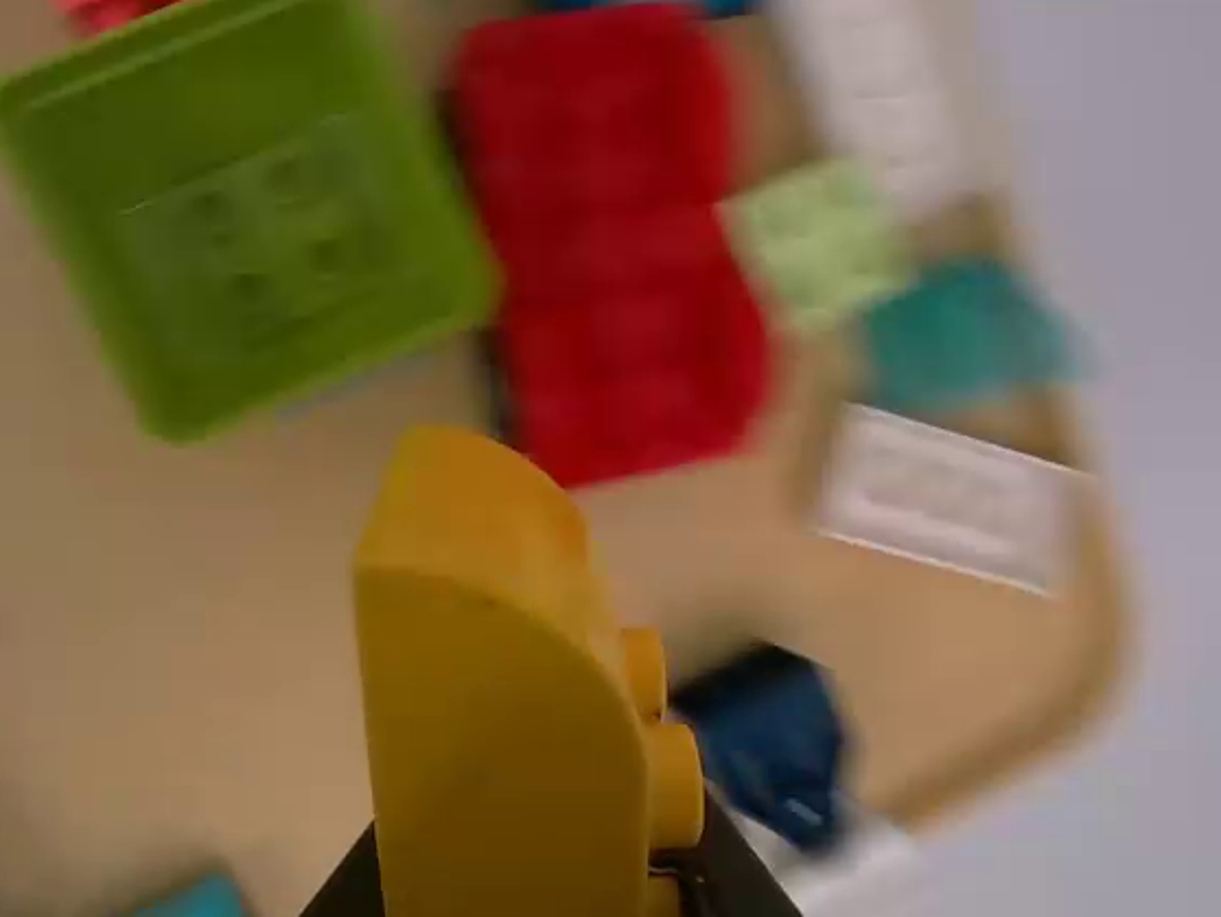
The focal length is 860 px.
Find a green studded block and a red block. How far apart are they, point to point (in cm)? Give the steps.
Green studded block: pixel (815, 233), depth ≈ 20.4 cm
Red block: pixel (591, 117), depth ≈ 18.3 cm
Difference across the image ≈ 5.8 cm
Depth difference = 20.4 − 18.3 = 2.1 cm
Straight-line distance = √(difference across the image² + depth difference²) = √(5.8² + 2.1²) = 6.2 cm
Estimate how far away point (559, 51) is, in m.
0.180
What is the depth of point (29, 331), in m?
0.191
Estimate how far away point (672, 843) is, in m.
0.074
